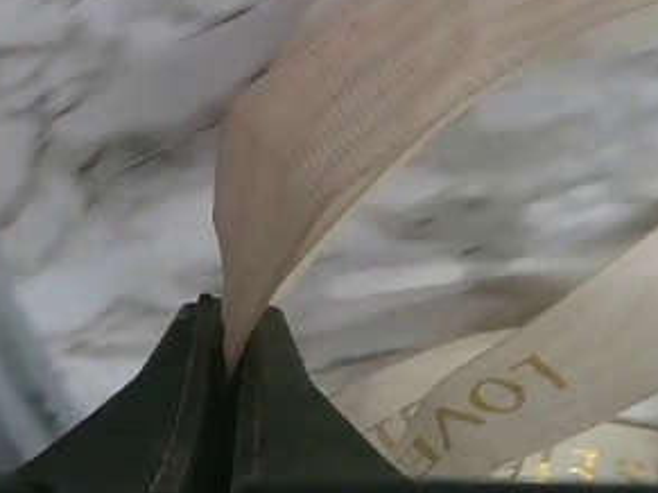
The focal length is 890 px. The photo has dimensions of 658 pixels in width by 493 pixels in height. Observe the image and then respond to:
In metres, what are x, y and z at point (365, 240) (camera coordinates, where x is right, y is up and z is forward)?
(0.007, 0.001, 0.183)

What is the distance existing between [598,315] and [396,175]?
4.8 centimetres

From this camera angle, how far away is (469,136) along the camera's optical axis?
16.7cm

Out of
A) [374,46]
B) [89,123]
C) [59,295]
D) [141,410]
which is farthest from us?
[59,295]

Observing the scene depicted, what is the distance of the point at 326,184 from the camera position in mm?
153

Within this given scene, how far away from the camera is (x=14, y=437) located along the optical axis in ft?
0.84

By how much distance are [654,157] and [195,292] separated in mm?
98

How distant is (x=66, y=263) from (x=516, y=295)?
0.10 meters

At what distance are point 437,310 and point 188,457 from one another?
11.5cm

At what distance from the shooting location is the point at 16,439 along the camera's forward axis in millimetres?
258

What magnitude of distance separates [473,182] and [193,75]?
2.25 inches

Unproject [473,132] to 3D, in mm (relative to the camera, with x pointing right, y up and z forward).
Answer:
(27, 21, 166)

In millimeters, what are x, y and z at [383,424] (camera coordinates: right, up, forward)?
(12, -39, 200)

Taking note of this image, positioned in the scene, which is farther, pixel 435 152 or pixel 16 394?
pixel 16 394

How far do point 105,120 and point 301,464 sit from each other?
4.32 inches

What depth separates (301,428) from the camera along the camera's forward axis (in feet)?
0.30

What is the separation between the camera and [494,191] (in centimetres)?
17.3

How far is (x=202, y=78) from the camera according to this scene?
0.17m

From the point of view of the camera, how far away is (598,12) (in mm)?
145

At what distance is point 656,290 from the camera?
17.4cm

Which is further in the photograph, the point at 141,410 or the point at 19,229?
the point at 19,229

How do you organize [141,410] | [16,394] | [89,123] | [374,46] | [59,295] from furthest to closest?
[16,394] > [59,295] > [89,123] > [374,46] > [141,410]
